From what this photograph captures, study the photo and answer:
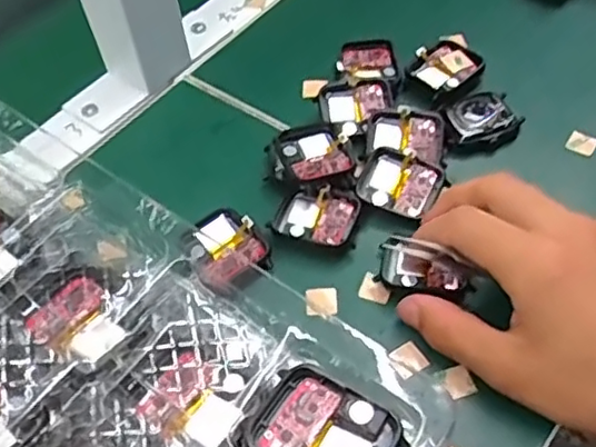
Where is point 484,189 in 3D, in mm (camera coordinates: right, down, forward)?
(85, -15, 314)

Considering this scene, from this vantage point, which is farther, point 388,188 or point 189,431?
point 388,188

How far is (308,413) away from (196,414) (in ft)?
0.137

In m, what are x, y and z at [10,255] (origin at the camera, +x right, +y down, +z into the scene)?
(-0.113, 0.013, 0.270)

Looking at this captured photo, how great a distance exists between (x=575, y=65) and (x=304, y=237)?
0.254 meters

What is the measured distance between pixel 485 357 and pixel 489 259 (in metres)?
0.043

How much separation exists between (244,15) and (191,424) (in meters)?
0.330

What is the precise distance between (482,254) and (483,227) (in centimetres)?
1.2

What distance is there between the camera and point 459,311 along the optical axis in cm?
30.1

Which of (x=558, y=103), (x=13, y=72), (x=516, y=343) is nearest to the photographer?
(x=516, y=343)

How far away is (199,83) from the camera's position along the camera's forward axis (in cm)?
44.9

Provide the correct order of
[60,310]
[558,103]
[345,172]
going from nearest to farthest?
[60,310] → [345,172] → [558,103]

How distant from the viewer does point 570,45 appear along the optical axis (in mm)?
480

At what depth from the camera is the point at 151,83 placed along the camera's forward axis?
0.436m

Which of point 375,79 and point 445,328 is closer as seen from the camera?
point 445,328

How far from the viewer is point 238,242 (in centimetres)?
35.9

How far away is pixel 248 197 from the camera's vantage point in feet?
1.249

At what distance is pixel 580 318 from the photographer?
26.6cm

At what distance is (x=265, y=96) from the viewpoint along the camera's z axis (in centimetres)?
43.7

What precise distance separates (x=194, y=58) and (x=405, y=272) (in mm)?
213

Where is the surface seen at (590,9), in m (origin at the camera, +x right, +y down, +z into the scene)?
(0.194, -0.141, 0.464)

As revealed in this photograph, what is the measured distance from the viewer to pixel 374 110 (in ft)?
1.339
